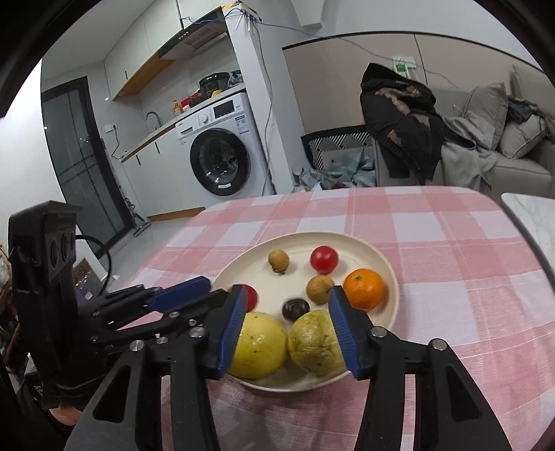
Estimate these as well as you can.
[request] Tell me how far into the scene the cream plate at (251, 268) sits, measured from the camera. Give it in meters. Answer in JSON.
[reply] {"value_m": 0.271}
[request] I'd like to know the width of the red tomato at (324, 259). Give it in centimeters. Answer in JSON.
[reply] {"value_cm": 3.0}
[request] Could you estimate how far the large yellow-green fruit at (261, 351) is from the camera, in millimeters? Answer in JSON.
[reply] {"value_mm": 130}
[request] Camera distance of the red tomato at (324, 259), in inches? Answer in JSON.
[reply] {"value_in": 9.0}
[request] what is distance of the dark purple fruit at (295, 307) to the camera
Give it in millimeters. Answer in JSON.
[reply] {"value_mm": 187}
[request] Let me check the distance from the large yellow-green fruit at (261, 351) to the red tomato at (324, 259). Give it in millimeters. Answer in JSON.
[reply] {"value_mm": 126}
